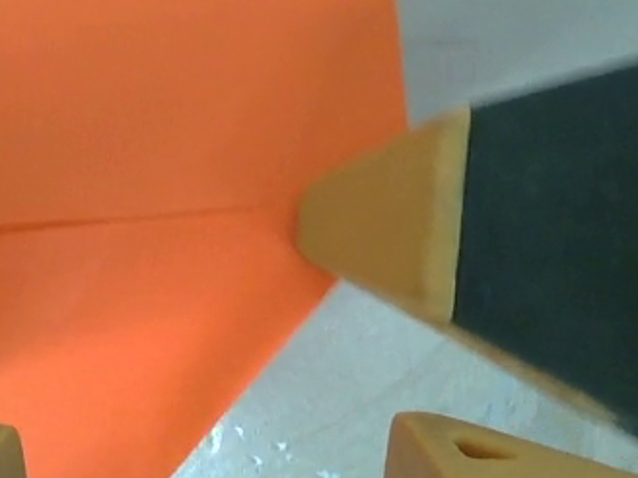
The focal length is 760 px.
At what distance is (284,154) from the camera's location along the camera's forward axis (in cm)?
16.0

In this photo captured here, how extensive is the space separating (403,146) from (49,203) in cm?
6.4

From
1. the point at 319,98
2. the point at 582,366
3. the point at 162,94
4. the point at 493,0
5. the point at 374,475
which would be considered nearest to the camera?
the point at 582,366

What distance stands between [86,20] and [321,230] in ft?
0.197

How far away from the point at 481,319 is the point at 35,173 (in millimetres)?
80

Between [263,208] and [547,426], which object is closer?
[263,208]

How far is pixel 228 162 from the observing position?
0.153 meters

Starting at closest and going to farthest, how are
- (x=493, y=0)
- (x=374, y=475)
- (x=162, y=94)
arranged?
(x=162, y=94) < (x=374, y=475) < (x=493, y=0)

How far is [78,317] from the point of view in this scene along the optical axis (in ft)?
0.455

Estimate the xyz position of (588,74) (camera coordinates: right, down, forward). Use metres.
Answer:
(0.043, -0.027, 0.129)

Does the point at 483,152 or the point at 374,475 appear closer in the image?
the point at 483,152

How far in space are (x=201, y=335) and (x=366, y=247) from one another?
3.9 cm

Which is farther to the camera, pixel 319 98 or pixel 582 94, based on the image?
pixel 319 98

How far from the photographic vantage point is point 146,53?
0.142 meters

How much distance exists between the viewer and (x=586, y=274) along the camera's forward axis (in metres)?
0.124

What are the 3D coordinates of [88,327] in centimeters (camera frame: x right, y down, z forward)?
(-4.3, 1.7, 14.0)

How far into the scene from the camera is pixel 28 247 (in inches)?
5.21

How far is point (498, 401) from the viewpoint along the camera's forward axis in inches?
10.61

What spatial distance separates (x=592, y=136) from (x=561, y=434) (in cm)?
19.1

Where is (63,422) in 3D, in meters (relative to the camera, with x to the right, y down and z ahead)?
(-0.048, 0.035, 0.141)

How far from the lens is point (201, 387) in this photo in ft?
0.505

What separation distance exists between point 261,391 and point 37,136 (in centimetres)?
9.9

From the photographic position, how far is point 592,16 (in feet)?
1.050
